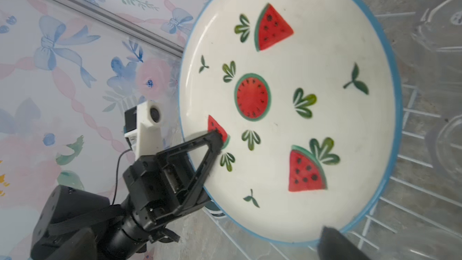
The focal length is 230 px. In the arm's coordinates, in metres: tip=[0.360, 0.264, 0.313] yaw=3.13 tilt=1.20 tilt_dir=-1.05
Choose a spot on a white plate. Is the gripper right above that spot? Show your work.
White plate: pixel (288, 101)
Spot straight below the gripper: (416, 234)
Offset right in the image ≈ -0.001 m
Offset up in the image ≈ 0.088 m
Image right, in the arm's axes = (cos(yaw), sin(yaw)) = (cos(3.13), sin(3.13)) = (-1.000, 0.012)
Image up, in the arm's axes = (-sin(yaw), cos(yaw)) = (-0.012, -1.000)
Move = offset right × image right + offset up × image up = -0.001 × (-1.000, 0.012) + 0.088 × (-0.012, -1.000) = (0.000, -0.088) m
Target = tip + move = (0.360, 0.264) + (0.000, -0.088) = (0.360, 0.176) m
Length of the move = √(0.000² + (-0.088)²) = 0.088 m
Lined up (within 0.02 m)? 0.088 ≥ 0.02, so no
